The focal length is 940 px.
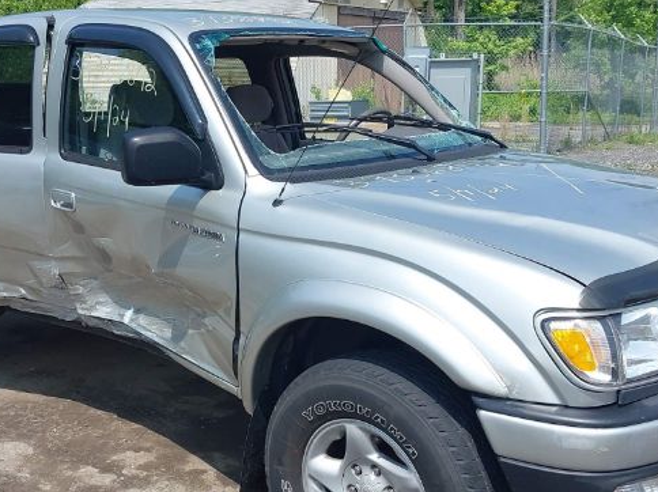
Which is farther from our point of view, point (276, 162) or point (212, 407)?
point (212, 407)

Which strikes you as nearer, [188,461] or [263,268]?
[263,268]

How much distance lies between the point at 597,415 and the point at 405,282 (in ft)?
2.19

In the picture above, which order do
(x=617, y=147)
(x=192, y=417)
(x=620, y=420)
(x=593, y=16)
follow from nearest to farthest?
1. (x=620, y=420)
2. (x=192, y=417)
3. (x=617, y=147)
4. (x=593, y=16)

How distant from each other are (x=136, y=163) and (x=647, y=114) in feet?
69.4

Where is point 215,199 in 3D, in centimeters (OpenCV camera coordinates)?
(-42, -17, 347)

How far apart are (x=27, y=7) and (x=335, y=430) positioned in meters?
23.1

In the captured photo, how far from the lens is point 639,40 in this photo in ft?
66.7

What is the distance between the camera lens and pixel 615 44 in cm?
1985

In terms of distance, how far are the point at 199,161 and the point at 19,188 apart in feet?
4.01

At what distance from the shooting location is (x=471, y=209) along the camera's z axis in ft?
10.3

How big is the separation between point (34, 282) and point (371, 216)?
201 centimetres

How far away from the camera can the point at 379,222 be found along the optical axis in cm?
304

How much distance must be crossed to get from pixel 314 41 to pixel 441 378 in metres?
2.17

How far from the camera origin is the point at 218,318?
3534 millimetres

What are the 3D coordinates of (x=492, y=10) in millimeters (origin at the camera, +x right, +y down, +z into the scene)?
(6930, -10009, 40971)

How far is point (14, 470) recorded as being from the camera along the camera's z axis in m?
4.25

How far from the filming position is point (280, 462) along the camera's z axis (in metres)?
3.21

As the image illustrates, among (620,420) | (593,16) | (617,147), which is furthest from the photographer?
(593,16)

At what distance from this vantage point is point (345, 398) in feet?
9.71

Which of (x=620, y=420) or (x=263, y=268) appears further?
(x=263, y=268)

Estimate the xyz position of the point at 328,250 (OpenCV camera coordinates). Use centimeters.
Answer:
(0, 2, 308)

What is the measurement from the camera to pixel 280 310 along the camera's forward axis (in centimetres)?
317
